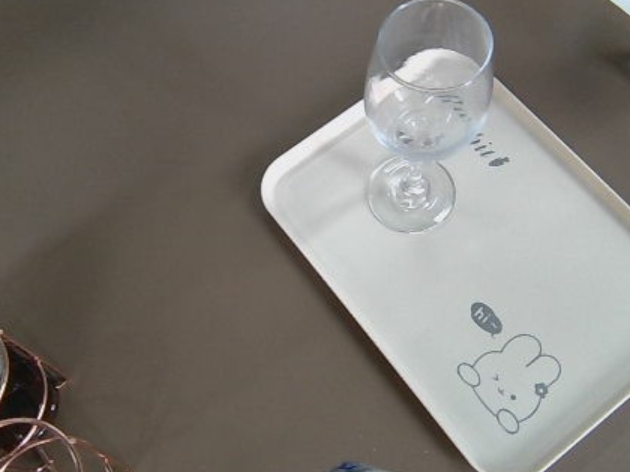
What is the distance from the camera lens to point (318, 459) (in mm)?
491

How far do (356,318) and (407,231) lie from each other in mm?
82

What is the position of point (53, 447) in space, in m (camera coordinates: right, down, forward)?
(-0.190, 0.154, 0.505)

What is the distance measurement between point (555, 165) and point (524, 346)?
154 millimetres

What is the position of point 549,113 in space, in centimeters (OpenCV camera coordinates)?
(19.7, -10.3, 58.1)

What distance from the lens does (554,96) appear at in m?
0.586

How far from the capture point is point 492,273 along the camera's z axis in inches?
20.93

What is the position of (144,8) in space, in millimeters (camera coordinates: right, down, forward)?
(-159, -213, 648)

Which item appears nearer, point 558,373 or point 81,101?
point 558,373

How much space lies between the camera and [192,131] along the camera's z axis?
596 millimetres

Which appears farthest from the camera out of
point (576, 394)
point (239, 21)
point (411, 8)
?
point (239, 21)

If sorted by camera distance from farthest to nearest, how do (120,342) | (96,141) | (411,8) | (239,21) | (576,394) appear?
(239,21) → (96,141) → (120,342) → (576,394) → (411,8)

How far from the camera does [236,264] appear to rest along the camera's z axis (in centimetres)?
54.8

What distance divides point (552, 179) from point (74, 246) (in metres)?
0.390

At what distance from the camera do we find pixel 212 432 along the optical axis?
19.78 inches

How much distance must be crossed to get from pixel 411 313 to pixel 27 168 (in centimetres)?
34.5

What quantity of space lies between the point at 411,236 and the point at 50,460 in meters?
0.316

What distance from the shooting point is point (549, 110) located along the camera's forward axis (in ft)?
1.909

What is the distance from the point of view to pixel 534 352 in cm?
50.8

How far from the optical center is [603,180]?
0.556 metres

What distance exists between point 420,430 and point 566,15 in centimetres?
38.6

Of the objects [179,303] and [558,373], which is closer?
[558,373]
